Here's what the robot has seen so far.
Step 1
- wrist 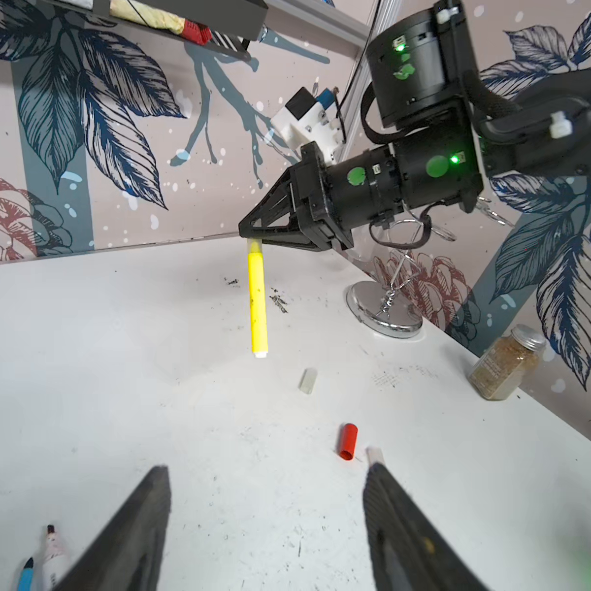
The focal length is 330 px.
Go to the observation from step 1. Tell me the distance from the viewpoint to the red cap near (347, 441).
Close to 38.4 cm.

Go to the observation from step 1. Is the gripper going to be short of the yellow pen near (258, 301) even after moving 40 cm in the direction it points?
no

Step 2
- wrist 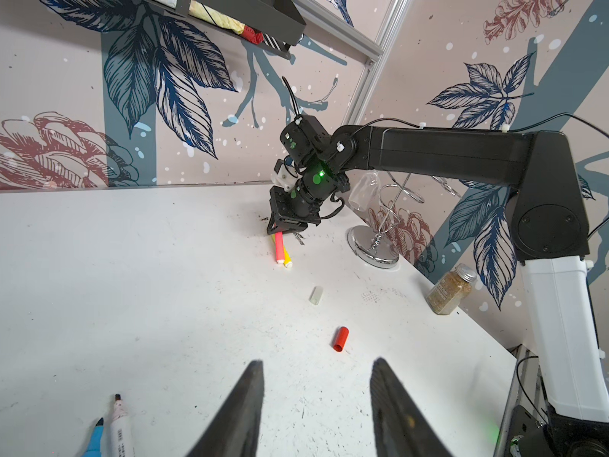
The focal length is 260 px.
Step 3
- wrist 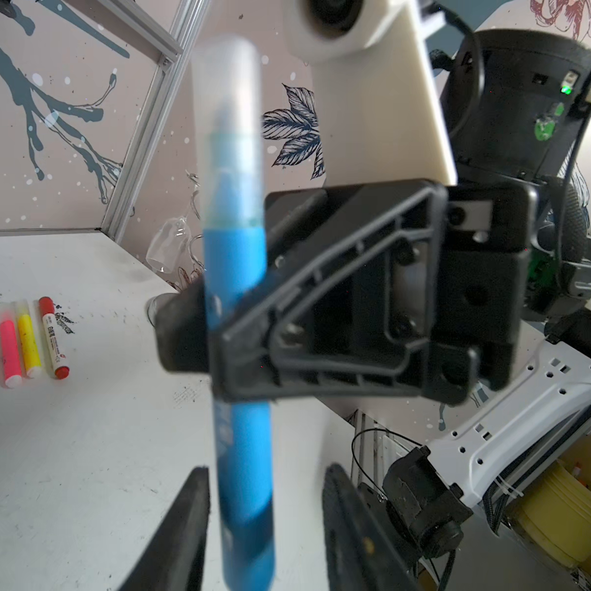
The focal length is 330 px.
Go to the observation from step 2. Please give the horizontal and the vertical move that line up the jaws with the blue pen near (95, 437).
20.1 cm to the left and 18.1 cm down, then it's aligned.

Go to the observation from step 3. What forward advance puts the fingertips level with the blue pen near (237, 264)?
About 0.6 cm.

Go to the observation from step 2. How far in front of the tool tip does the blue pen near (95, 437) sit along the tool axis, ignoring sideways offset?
Roughly 6.4 cm ahead of the tips.

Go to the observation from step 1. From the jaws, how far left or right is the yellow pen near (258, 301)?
Around 0.6 cm to the left.

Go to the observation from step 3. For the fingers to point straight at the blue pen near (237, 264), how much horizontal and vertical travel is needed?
0.6 cm to the left and 5.9 cm up, then it's aligned.

